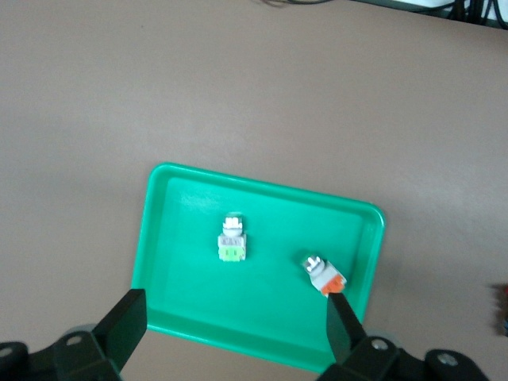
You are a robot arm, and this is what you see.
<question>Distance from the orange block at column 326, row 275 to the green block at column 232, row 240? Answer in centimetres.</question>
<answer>approximately 13.9 cm</answer>
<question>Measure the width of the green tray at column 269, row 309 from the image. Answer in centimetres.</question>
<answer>approximately 33.8 cm</answer>
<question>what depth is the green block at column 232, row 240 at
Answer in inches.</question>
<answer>approximately 16.9 in</answer>
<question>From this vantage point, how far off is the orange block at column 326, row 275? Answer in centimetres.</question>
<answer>approximately 42.3 cm</answer>
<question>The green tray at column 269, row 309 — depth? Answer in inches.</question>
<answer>approximately 18.3 in</answer>
